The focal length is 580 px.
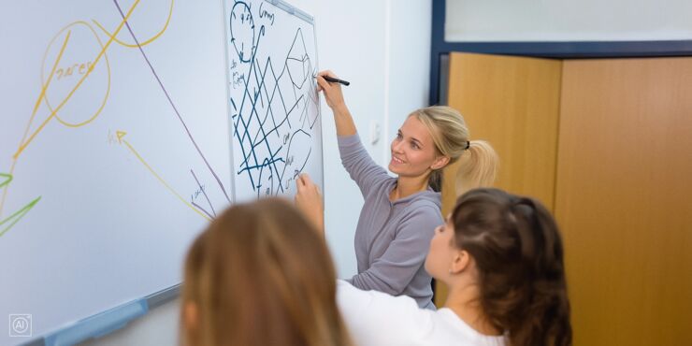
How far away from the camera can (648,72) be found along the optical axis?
313 cm

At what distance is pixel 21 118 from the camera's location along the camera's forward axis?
2.66ft

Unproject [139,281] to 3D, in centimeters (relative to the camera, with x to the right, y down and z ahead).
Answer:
(-38, 20, 107)

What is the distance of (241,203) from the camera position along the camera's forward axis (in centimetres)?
70

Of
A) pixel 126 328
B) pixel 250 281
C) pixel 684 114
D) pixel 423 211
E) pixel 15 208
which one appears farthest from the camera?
pixel 684 114

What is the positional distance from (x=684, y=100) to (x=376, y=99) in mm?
1821

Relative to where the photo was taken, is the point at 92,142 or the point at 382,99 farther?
the point at 382,99

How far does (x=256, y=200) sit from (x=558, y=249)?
2.03 ft

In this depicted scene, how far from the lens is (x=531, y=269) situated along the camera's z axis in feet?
3.34

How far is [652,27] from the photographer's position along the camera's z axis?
3.04 meters

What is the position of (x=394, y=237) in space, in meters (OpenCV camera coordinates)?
(0.12, 0.16, 1.48)

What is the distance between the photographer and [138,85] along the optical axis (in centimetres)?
103

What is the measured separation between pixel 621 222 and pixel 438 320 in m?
2.59

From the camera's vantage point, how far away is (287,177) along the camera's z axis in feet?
5.27

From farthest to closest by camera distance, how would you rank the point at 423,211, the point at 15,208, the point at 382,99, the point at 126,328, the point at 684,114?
the point at 684,114, the point at 382,99, the point at 423,211, the point at 126,328, the point at 15,208

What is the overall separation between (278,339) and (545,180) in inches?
116

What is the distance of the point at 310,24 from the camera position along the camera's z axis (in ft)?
5.78

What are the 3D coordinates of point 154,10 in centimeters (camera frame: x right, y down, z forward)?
(-36, -30, 107)

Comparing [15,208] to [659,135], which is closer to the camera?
[15,208]

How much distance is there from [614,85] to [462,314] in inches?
103

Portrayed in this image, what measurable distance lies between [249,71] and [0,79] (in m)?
0.67

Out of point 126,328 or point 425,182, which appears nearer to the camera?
point 126,328

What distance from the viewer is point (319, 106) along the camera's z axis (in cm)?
184
